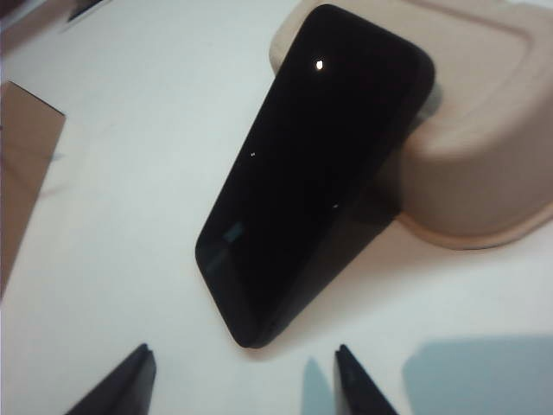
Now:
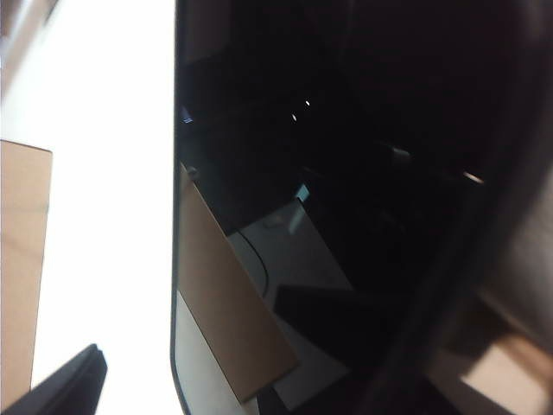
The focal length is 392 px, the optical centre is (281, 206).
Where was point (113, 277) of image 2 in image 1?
[130, 210]
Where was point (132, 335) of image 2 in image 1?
[145, 247]
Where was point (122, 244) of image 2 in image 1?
[144, 188]
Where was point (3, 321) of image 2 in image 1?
out of view
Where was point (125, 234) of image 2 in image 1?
[149, 181]
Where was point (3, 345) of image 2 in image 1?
out of view
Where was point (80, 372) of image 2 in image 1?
on the gripper
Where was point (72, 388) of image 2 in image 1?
on the gripper
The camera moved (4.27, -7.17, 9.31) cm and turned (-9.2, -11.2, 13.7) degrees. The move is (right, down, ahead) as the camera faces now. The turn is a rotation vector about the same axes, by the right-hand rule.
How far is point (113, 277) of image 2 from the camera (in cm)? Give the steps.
In image 1: (130, 210)
Lens distortion: small
With the camera's turn undone = (130, 210) rotated by (9.2, 11.2, -13.7) degrees = (209, 174)
Parallax in y = 174 - 277 = -103 px
Pixels from centre = 174 - 206 = -32 px
Depth = (focal length · move down - pixels from centre · move ahead) / parallax = (392 · (-7.17) - (-32) · 9.31) / (-103) = (-2810.64 - (-297.92)) / (-103) = -2512.72 / (-103) = 24.4 cm
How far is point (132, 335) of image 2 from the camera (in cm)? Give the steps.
In image 1: (145, 247)
Lens distortion: small
With the camera's turn undone = (145, 247) rotated by (9.2, 11.2, -13.7) degrees = (232, 204)
Parallax in y = 204 - 335 = -131 px
Pixels from centre = 204 - 206 = -2 px
Depth = (focal length · move down - pixels from centre · move ahead) / parallax = (392 · (-7.17) - (-2) · 9.31) / (-131) = (-2810.64 - (-18.62)) / (-131) = -2792.02 / (-131) = 21.3 cm
